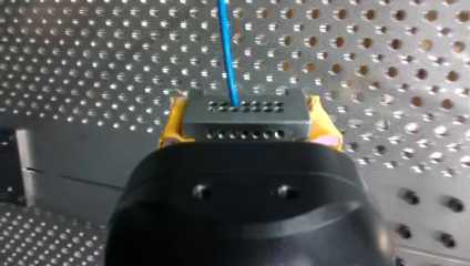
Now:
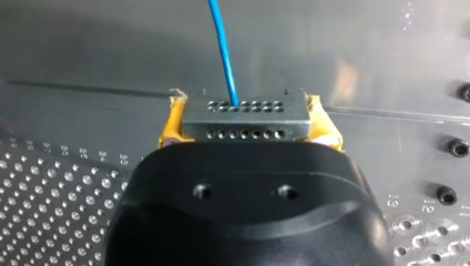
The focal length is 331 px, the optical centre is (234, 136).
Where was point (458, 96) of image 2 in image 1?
[397, 231]
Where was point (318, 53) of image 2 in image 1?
hidden
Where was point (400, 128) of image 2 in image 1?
hidden
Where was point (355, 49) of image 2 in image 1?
hidden
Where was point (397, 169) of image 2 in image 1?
out of view
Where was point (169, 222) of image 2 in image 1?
on the gripper
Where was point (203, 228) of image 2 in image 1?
on the gripper
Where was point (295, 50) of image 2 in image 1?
hidden
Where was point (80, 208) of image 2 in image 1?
out of view
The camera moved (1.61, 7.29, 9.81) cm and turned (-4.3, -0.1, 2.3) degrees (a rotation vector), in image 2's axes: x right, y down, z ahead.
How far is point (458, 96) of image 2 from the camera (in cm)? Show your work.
Same point in image 1: (397, 231)
Lens distortion: small
With the camera's turn undone = (397, 231) rotated by (4.3, 0.1, -2.3) degrees = (398, 198)
Disparity in y = 198 - 96 = 102 px
Pixels from centre = 198 - 136 = 62 px
Depth = (focal length * move down - pixels from centre * move ahead) / disparity = (331 * 7.29 - 62 * 9.81) / 102 = (2412.99 - 608.22) / 102 = 1804.77 / 102 = 17.7 cm
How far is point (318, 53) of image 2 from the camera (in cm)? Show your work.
Same point in image 1: hidden, so can't triangulate
Estimated depth ~ 19.5 cm
